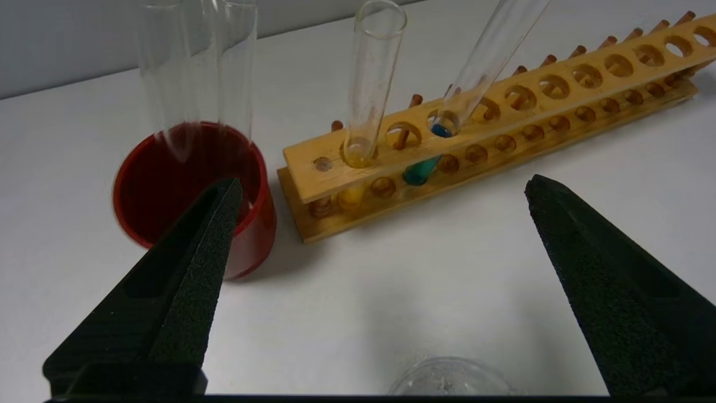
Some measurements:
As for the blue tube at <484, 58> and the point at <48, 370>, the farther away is the blue tube at <484, 58>.
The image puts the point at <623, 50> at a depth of 27.7 cm.
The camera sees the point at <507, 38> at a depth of 16.5 cm.
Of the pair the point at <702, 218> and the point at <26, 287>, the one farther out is the point at <702, 218>.
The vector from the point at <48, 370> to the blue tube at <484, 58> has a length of 18.9 cm.
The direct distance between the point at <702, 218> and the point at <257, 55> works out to 43.0 cm.
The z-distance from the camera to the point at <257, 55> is 35.4 cm.
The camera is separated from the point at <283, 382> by 24.7 cm.
